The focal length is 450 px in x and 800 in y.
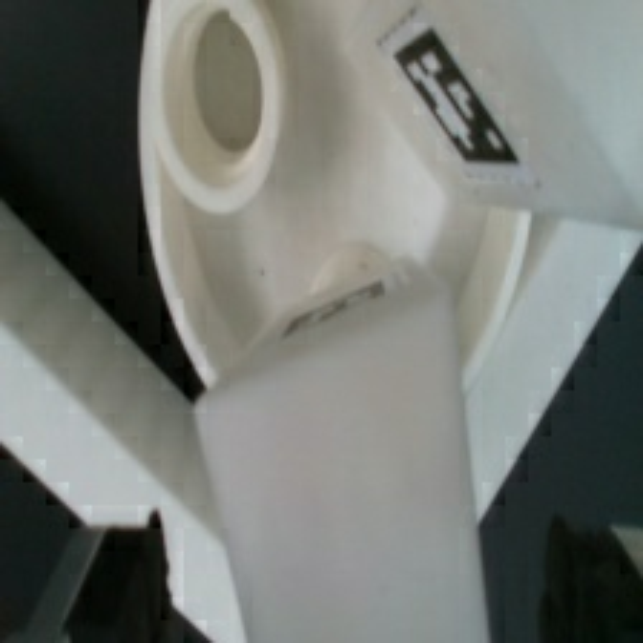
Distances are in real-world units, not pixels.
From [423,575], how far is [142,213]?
0.118m

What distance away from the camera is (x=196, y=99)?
0.132 m

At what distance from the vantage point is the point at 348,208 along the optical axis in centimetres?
14.3

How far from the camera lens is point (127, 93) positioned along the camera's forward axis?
0.141 metres

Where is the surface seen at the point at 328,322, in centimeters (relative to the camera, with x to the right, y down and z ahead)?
(0.0, 0.1, 6.8)

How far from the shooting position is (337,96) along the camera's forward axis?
136 millimetres

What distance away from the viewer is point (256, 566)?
6.7 centimetres

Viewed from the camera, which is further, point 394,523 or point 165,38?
point 165,38

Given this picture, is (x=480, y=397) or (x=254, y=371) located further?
(x=480, y=397)

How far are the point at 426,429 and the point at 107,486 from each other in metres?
0.110

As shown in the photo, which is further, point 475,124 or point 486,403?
point 486,403

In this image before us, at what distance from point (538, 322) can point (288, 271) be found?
0.074 m

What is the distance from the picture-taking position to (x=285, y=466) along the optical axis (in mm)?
64

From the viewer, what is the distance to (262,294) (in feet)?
0.481

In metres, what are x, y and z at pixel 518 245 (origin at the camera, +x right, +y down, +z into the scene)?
(0.051, -0.011, 0.121)

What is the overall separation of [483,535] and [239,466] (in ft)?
0.469

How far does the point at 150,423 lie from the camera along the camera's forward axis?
14.6cm

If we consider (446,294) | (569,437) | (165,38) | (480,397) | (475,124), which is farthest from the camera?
(569,437)

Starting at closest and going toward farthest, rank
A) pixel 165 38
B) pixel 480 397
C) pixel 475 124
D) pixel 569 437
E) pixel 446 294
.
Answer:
pixel 446 294 → pixel 475 124 → pixel 165 38 → pixel 480 397 → pixel 569 437

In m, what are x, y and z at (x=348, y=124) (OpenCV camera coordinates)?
(0.007, -0.033, 0.138)

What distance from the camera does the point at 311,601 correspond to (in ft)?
0.223

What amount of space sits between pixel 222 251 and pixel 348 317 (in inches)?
3.37
